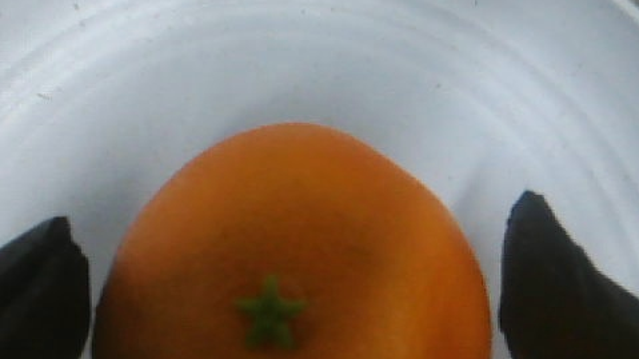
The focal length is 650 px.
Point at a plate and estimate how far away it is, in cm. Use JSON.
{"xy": [323, 24], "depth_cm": 17.3}
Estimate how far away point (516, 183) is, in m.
0.163
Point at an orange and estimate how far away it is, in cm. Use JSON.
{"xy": [290, 304], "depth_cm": 10.1}
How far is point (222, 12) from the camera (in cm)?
17.4
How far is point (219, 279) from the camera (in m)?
0.104
